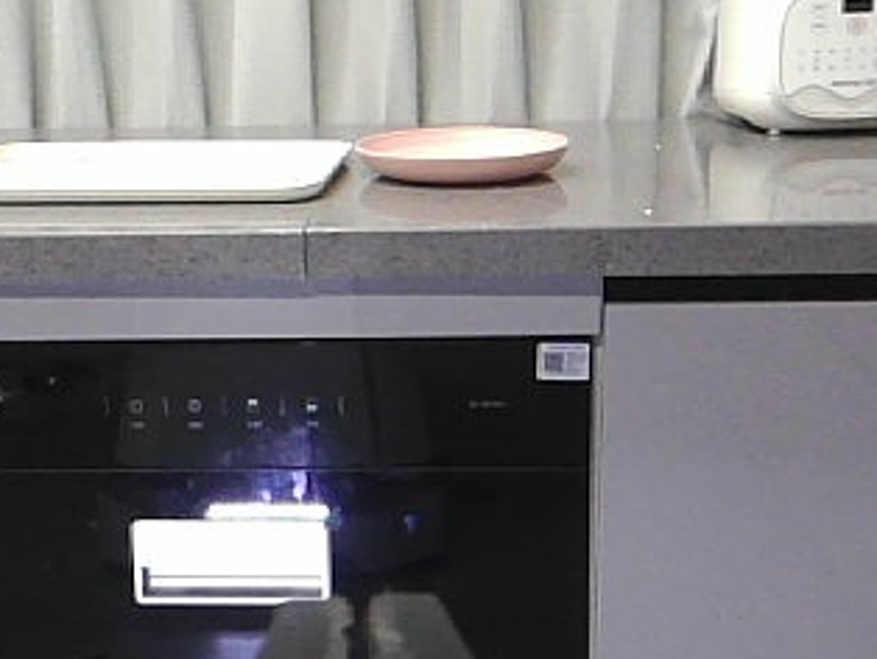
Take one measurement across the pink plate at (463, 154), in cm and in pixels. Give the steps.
Actual span ≈ 18.2 cm
Edges: (358, 154), (562, 154)
Apparent span = 562 - 358 = 204 px
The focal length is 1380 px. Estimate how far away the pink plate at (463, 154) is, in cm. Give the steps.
Distance = focal length × actual span / apparent span = 1380 × 18.2 / 204 = 123.1 cm
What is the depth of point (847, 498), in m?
1.10
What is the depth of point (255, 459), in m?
1.13
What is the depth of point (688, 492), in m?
1.11
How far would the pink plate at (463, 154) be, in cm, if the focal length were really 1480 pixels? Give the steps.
Distance = focal length × actual span / apparent span = 1480 × 18.2 / 204 = 132.0 cm
